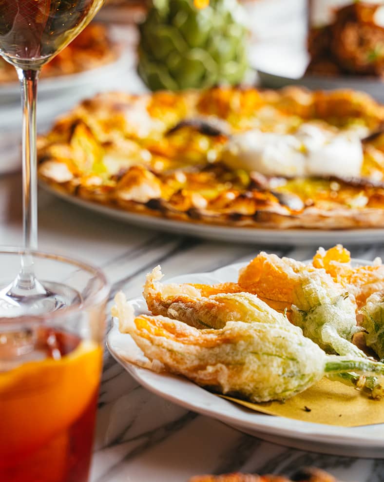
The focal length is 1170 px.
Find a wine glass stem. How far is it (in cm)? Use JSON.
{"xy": [29, 173], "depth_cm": 52.1}
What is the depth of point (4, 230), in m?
0.646
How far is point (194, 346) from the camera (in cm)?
41.7
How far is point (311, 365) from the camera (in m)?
0.409
